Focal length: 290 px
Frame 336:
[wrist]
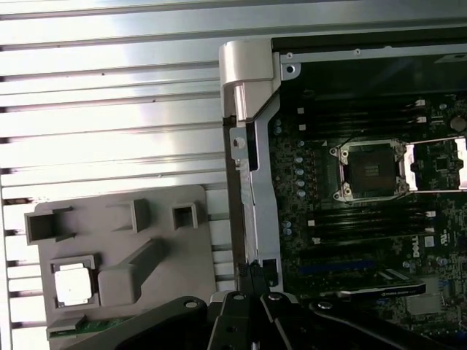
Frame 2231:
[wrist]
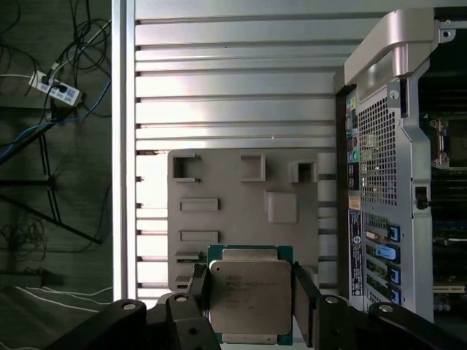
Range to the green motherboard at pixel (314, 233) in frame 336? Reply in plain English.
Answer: The green motherboard at pixel (314, 233) in frame 336 sits about 13.7 inches away.
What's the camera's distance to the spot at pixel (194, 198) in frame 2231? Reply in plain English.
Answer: Roughly 16.3 inches from the viewpoint.
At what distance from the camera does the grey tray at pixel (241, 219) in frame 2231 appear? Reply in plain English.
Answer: Maybe 16.5 inches.
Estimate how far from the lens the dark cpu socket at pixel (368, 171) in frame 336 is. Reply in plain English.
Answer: Maybe 14.0 inches.
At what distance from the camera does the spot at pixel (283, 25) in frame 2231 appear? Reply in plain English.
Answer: The spot at pixel (283, 25) in frame 2231 sits about 16.8 inches away.
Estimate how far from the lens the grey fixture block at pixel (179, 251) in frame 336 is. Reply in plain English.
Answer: 14.5 inches.
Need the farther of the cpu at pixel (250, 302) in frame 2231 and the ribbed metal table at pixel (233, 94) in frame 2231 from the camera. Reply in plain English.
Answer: The ribbed metal table, I'd say.
